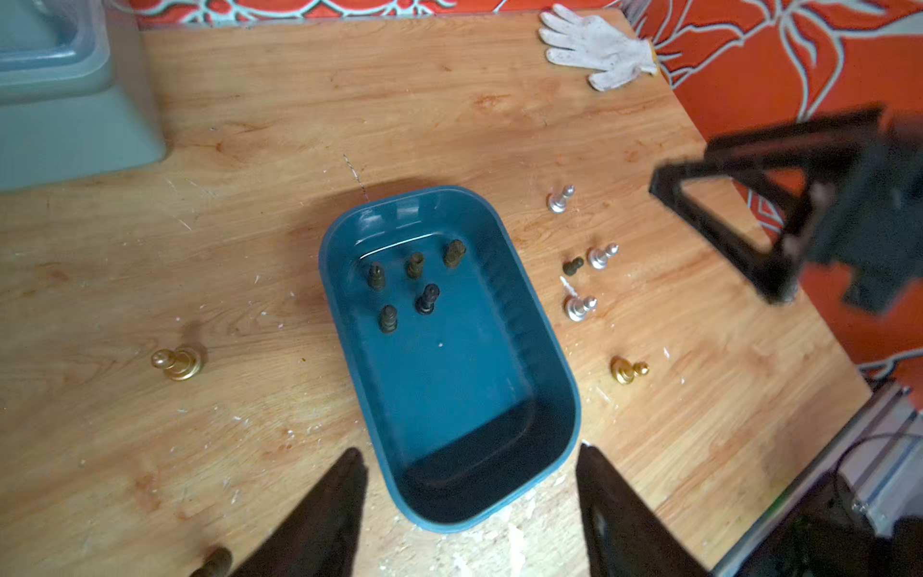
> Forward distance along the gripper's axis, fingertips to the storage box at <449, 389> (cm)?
17
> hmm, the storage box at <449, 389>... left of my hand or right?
left
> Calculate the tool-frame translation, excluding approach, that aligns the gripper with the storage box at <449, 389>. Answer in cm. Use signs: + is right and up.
-2, -14
